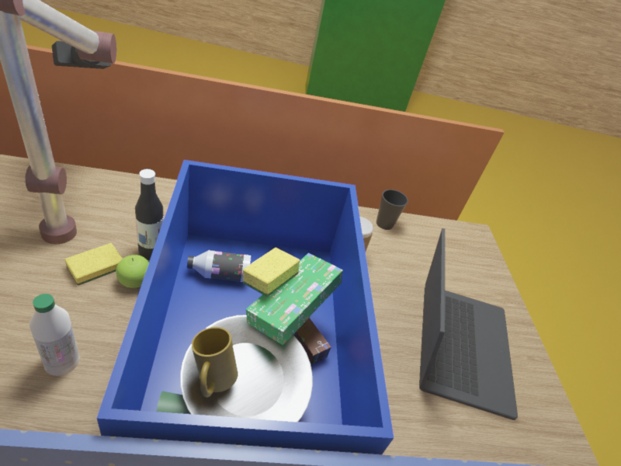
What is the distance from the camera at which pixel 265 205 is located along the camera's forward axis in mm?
1103

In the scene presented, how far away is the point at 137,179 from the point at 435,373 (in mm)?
941

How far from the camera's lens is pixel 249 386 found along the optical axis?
81.0cm

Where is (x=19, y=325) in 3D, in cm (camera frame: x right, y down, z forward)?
(-57.3, 18.1, 89.5)

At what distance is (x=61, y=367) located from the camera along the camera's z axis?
823 mm

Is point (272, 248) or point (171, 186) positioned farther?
point (171, 186)

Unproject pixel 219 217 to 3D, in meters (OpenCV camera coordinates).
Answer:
(-0.226, -0.039, 1.125)

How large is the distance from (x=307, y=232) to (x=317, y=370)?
362mm

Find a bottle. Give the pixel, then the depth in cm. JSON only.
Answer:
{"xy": [148, 214], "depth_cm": 98.7}

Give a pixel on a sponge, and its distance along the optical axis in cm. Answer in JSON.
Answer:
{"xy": [93, 263], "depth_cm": 100.7}

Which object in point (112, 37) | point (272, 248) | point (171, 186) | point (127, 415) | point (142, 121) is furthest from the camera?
point (142, 121)

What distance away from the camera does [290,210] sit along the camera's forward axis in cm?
111.4

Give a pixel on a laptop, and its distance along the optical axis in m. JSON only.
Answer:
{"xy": [464, 346], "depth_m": 1.053}

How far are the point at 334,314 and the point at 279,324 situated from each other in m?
0.268

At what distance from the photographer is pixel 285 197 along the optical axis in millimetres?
1088

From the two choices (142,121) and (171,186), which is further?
(142,121)

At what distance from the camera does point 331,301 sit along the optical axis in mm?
1089

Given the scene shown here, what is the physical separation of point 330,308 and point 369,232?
219mm

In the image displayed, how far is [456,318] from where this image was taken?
1.113 metres

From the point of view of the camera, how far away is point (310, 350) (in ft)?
3.052
